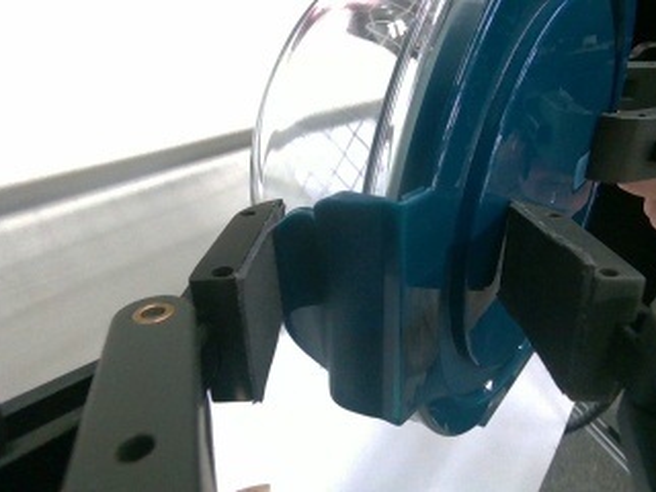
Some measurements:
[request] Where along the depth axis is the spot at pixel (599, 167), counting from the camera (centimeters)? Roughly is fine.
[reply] The camera is 15 cm from the spot at pixel (599, 167).
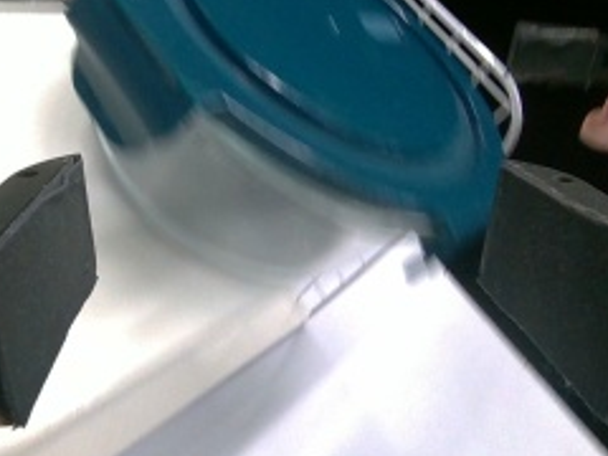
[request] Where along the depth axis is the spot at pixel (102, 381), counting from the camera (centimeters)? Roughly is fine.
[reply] The camera is 33 cm from the spot at pixel (102, 381).
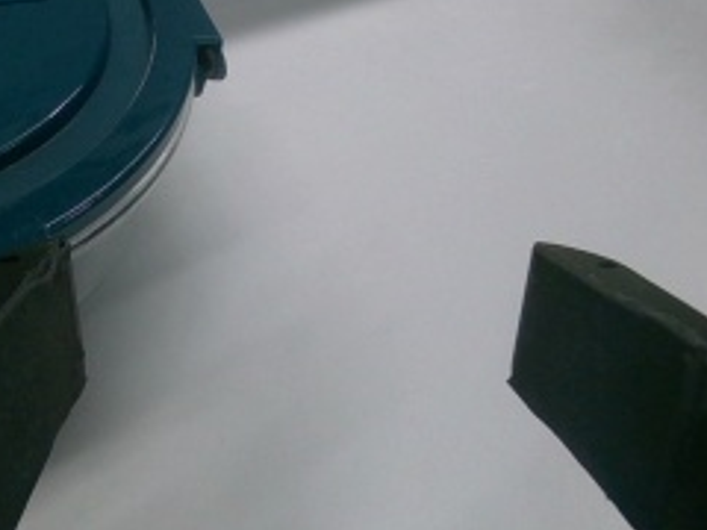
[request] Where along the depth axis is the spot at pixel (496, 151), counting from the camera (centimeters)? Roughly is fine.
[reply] The camera is 26 cm from the spot at pixel (496, 151).
